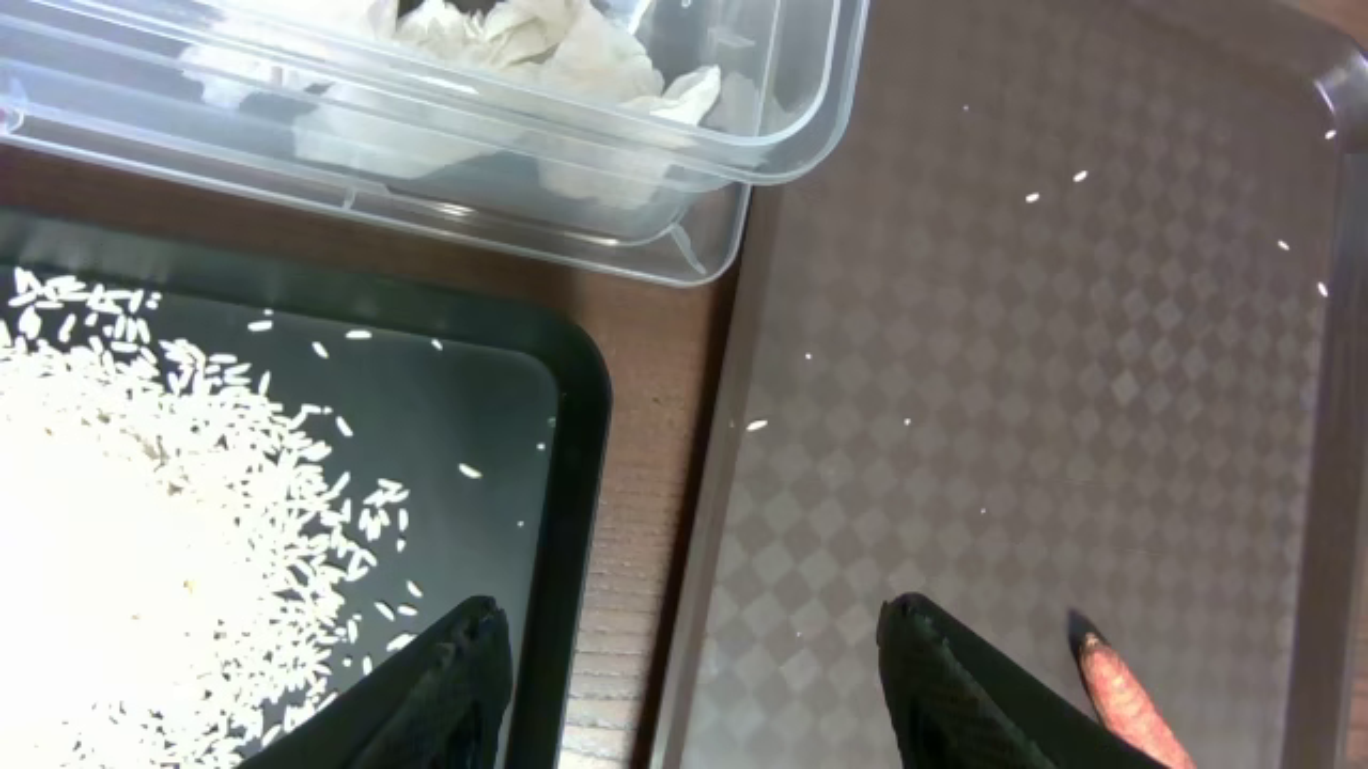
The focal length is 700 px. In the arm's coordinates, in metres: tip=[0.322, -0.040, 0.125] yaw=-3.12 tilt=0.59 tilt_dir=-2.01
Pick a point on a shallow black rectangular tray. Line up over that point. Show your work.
Shallow black rectangular tray: pixel (492, 402)
Spot straight below the gripper: (570, 518)
Gap right in the image ≈ -0.024 m
Gap up in the image ≈ 0.035 m
Image right, in the arm's axes = (cos(yaw), sin(yaw)) = (cos(-3.12), sin(-3.12)) = (-1.000, -0.022)
Image up, in the arm's axes = (-sin(yaw), cos(yaw)) = (0.022, -1.000)
Move = gap right × image right + gap up × image up = -0.024 × (-1.000, -0.022) + 0.035 × (0.022, -1.000) = (0.025, -0.034) m
Target = tip + move = (0.322, -0.040) + (0.025, -0.034) = (0.347, -0.074) m
Distance to move = √(0.025² + (-0.034)²) = 0.042 m
Lined up before the move (within 0.02 m)? 0.042 ≥ 0.02, so no
